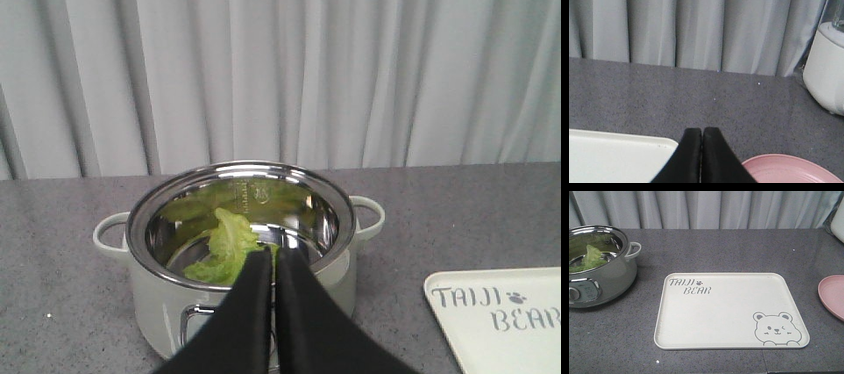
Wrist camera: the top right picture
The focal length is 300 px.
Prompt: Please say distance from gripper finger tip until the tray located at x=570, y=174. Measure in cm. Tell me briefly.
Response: roughly 41.4 centimetres

